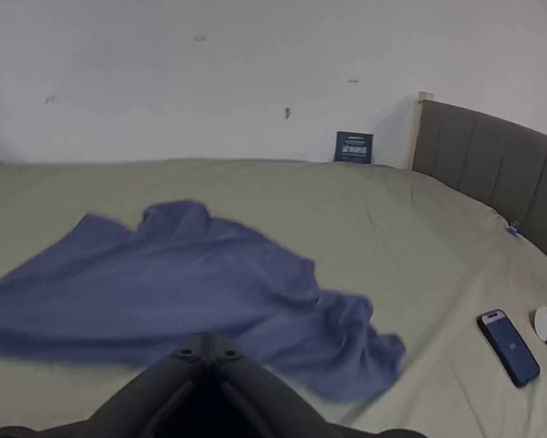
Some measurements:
| distance camera to the spot at <401, 195> | 82.4 cm |
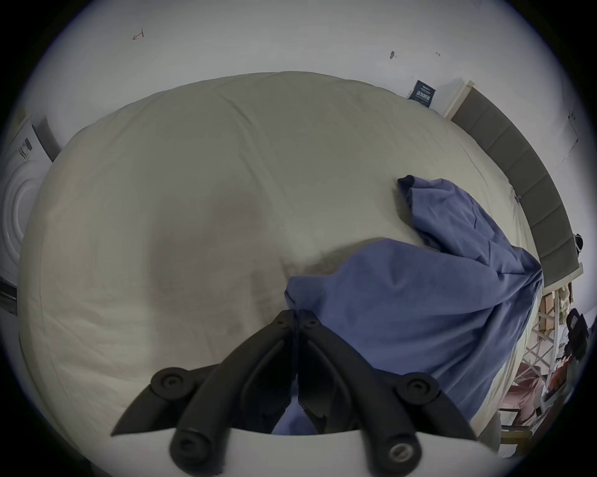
| distance camera to the spot at <316, 156> | 21.7 cm |
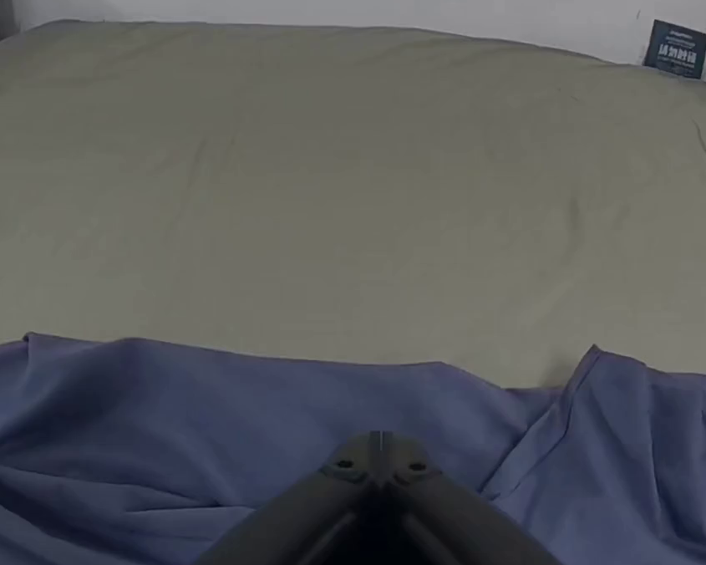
| distance camera to the spot at <196, 287> | 34.2 cm |
